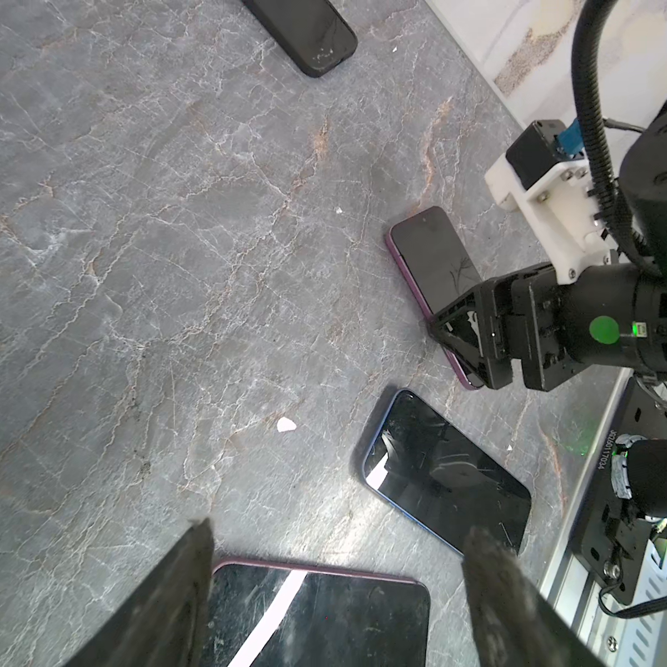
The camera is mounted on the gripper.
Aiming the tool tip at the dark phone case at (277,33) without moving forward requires 5cm left and 16cm up.
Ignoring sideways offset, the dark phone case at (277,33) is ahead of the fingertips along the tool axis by 33cm.
